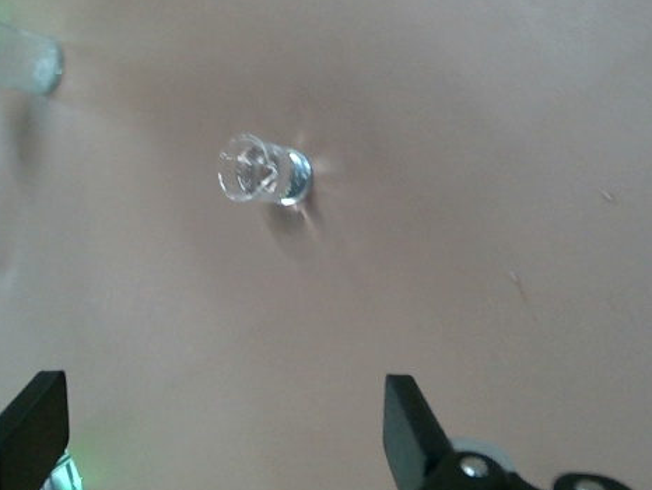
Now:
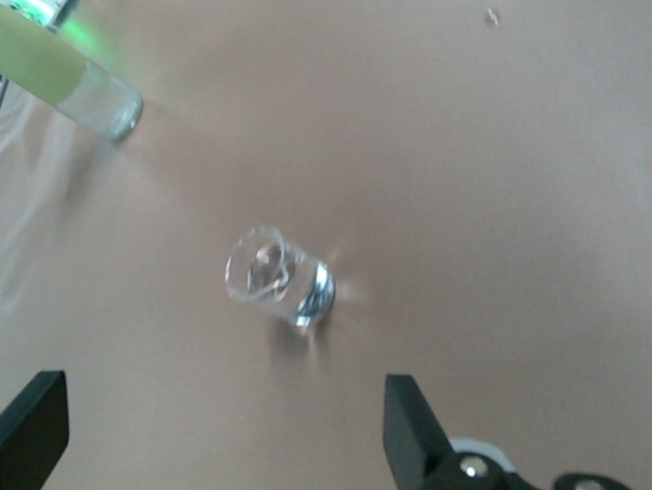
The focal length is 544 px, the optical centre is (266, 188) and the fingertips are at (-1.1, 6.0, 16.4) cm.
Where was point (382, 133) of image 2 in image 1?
[309, 21]
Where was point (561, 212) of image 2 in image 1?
[476, 54]
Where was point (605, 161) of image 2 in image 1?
[500, 2]
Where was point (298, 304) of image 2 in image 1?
[286, 189]
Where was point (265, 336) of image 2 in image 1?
[263, 222]
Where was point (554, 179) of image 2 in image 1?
[465, 28]
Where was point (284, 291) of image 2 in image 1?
[274, 183]
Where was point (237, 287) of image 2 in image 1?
[234, 193]
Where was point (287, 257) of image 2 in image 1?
[270, 154]
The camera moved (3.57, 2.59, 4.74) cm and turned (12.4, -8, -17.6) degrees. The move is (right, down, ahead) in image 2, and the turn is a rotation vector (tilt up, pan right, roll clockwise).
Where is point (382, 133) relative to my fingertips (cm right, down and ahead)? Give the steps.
Same point in image 1: (309, 21)
Lens distortion: small
Corrected for the turn = (309, 21) rotated by (-12.4, 8, 17.6) degrees = (413, 171)
Shift in y = 171 - 133 = 38 px
Pixels from centre = 171 - 188 = -17 px
Depth = (focal length * move down - pixels from centre * move ahead) / shift = (544 * 2.59 - (-17) * 4.74) / 38 = (1408.96 - (-80.58)) / 38 = 1489.54 / 38 = 39.2 cm
Right of the camera = (x - centre x) * depth / focal length = (382 - 266) * 39.2 / 544 = 8.4 cm
Down from the camera = (y - centre y) * depth / focal length = (133 - 188) * 39.2 / 544 = -4.0 cm
From the fingertips = (right, down, depth) - fingertips = (8.4, -4.0, 39.2) - (-1.1, 6.0, 16.4) = (9.5, -10.0, 22.8) cm
Would closing now pinch that exact spot? no
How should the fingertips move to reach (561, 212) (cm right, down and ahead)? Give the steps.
Same point in image 1: (476, 54)
Lens distortion: small
Corrected for the turn = (476, 54) rotated by (-12.4, 8, 17.6) degrees = (578, 252)
Shift in y = 252 - 212 = 40 px
Pixels from centre = 252 - 188 = 64 px
Depth = (focal length * move down - pixels from centre * move ahead) / shift = (544 * 2.59 - 64 * 4.74) / 40 = (1408.96 - 303.36) / 40 = 1105.6 / 40 = 27.6 cm
Right of the camera ≈ 15.2 cm
Down from the camera ≈ 1.2 cm
From the fingertips = (right, down, depth) - fingertips = (15.2, 1.2, 27.6) - (-1.1, 6.0, 16.4) = (16.3, -4.8, 11.2) cm
Would closing now pinch that exact spot? no
